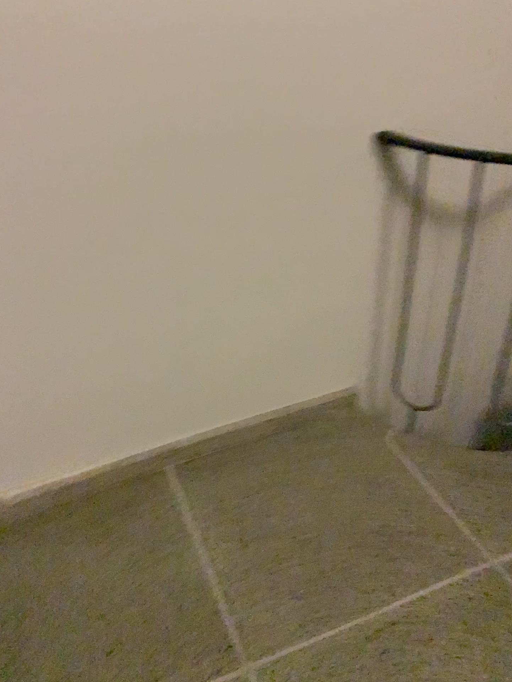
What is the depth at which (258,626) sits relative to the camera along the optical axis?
135 centimetres

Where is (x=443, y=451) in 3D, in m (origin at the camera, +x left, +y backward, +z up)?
(-0.59, -1.81, -0.35)

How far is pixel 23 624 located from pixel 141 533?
352mm

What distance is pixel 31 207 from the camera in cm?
127

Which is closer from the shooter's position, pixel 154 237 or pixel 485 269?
pixel 154 237

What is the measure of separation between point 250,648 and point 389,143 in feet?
4.33

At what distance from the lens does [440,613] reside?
1.36 metres

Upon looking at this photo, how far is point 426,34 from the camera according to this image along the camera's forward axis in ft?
4.69

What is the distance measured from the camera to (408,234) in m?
1.75

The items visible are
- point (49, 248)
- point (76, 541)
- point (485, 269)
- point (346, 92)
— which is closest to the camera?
point (49, 248)

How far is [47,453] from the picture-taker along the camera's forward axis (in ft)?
5.35

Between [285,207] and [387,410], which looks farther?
[387,410]

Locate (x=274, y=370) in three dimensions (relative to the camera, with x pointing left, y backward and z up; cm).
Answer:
(-6, -182, -9)

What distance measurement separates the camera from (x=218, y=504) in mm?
1658

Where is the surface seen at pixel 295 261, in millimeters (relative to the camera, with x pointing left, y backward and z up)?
(-114, -1628, 229)

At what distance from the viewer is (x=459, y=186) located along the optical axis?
1735 millimetres

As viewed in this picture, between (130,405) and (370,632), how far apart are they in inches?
34.2

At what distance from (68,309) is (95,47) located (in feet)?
1.99

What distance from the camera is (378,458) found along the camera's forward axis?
1788 mm

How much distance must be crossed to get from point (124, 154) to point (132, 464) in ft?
3.09

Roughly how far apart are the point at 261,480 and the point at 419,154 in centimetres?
106

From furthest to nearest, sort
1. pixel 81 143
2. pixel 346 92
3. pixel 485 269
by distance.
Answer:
pixel 485 269 → pixel 346 92 → pixel 81 143

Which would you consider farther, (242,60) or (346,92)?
(346,92)
